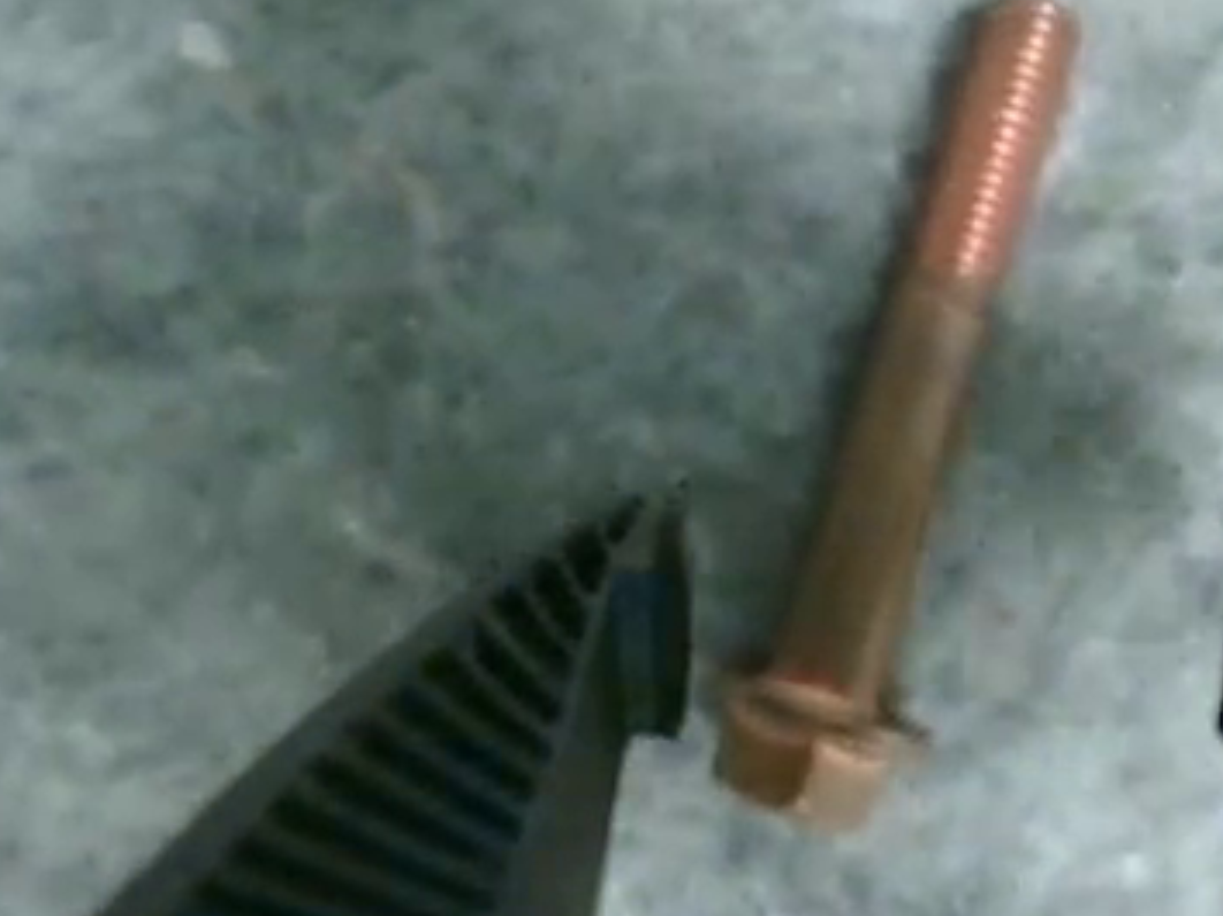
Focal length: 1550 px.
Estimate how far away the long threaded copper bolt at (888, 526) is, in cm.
13.4
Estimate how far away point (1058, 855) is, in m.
0.135
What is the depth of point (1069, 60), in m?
0.143
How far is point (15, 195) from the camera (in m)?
0.146
